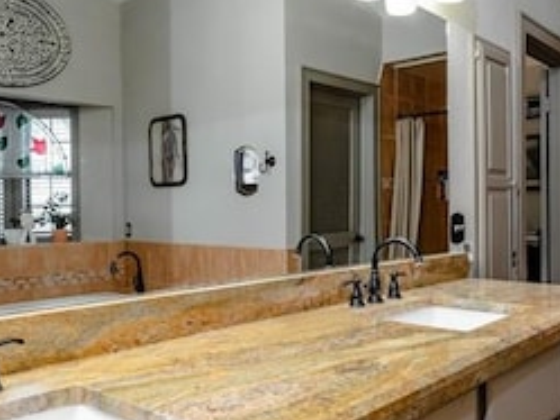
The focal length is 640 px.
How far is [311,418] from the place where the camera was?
2.80ft

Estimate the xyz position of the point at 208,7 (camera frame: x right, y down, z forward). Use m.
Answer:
(-0.18, -0.50, 1.56)

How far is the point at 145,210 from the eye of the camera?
1.40 metres

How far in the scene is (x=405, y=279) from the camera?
220cm

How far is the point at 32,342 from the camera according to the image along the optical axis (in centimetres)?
115

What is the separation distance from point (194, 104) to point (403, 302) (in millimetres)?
892

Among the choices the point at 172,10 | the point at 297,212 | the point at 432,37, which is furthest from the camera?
the point at 432,37

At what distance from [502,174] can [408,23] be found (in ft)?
2.92

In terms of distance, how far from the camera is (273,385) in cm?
103

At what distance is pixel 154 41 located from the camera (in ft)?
4.69

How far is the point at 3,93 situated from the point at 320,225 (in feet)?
3.29

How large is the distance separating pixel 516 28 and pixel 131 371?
2553 mm

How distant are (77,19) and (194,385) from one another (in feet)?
2.51

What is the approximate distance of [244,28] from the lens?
1.67 metres

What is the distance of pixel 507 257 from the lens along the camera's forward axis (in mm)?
2861

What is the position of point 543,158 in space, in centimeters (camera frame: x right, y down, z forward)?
(152, -30, 366)

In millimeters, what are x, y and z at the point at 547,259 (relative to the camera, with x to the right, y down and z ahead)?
(1509, 278, 3577)

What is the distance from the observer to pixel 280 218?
1.75 m

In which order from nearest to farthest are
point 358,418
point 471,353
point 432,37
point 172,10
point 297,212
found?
point 358,418, point 471,353, point 172,10, point 297,212, point 432,37

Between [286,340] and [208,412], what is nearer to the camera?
[208,412]

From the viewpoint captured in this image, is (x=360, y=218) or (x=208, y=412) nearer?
(x=208, y=412)

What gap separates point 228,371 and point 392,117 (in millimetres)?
1333

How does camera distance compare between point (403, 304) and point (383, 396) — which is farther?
point (403, 304)
